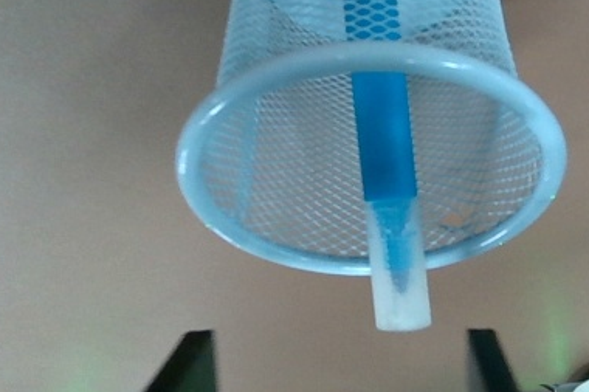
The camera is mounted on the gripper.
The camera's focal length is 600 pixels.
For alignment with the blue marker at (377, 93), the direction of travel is right.
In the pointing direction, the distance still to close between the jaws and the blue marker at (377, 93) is 7 mm.
